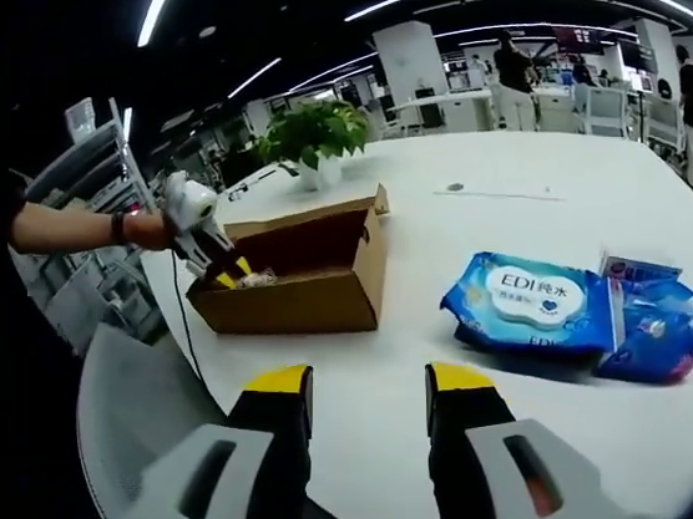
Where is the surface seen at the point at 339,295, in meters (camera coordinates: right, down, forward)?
(-0.008, 0.040, 0.288)

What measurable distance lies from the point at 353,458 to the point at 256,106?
20.437 ft

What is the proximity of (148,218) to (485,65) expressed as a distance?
574.7 centimetres

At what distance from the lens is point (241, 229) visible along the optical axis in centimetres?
51.8

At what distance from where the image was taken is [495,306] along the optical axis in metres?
0.220

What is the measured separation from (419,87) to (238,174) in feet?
12.530

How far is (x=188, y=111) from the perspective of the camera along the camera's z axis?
4.323 metres

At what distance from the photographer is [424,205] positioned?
1.685 ft

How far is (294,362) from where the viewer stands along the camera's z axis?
0.306 meters

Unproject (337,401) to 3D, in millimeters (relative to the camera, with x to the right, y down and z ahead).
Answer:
(-12, 148, 245)

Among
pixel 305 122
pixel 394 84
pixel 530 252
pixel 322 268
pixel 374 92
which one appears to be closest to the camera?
pixel 530 252

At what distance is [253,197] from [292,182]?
0.201 metres

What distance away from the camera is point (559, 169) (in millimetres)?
450

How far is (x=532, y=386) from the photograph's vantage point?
0.175m

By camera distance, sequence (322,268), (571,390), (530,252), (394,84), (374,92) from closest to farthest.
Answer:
(571,390) < (530,252) < (322,268) < (394,84) < (374,92)

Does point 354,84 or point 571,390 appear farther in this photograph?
point 354,84

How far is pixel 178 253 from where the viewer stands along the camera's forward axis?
0.331 m

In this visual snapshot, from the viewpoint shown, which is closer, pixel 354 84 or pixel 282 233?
pixel 282 233

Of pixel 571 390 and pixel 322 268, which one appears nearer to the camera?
pixel 571 390

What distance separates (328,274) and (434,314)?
0.196 metres

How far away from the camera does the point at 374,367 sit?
26.5cm

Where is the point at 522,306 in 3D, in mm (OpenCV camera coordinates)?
(165, 46, 205)

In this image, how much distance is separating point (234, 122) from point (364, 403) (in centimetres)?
616.1
